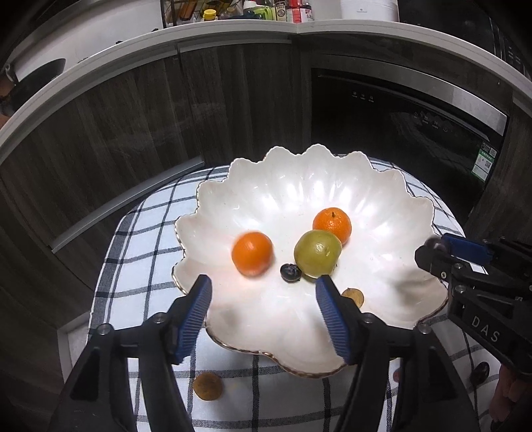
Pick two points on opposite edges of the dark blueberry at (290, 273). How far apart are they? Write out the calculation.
Actual span ~ 2.2 cm
Opposite edges: (280, 273), (301, 273)
Span in the image = 301 - 280 = 21 px
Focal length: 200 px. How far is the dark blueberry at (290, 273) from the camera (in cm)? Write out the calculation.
Distance = focal length * actual span / span in the image = 200 * 2.2 / 21 = 21.0 cm
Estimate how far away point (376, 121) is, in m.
0.441
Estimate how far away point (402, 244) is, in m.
0.204
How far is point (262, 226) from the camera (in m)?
0.268
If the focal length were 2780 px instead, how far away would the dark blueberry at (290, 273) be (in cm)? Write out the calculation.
Distance = focal length * actual span / span in the image = 2780 * 2.2 / 21 = 291.2 cm
